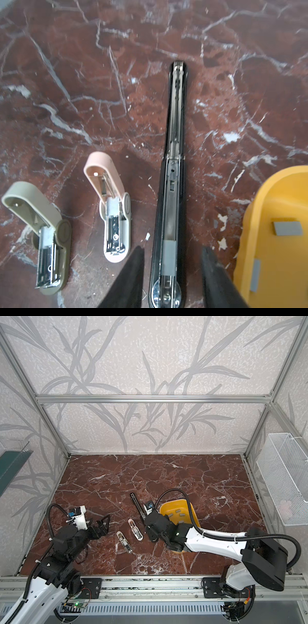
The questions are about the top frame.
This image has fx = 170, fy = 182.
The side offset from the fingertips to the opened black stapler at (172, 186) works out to 0.4 centimetres right.
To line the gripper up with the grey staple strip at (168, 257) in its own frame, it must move 6.2 centimetres down.
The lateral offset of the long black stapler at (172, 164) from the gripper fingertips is 0.4 centimetres right.
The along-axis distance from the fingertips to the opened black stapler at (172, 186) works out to 9.0 centimetres.
